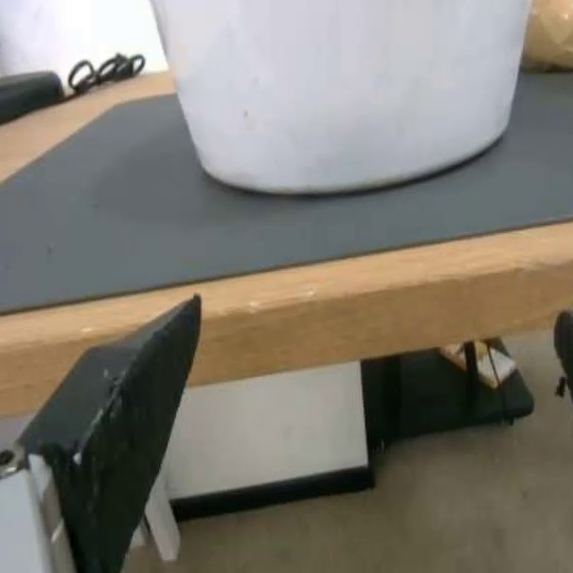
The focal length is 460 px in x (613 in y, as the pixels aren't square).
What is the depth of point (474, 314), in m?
0.174
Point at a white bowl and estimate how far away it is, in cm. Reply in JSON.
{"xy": [341, 78], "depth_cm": 20.5}
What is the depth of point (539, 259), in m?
0.171
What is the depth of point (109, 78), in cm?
69.4
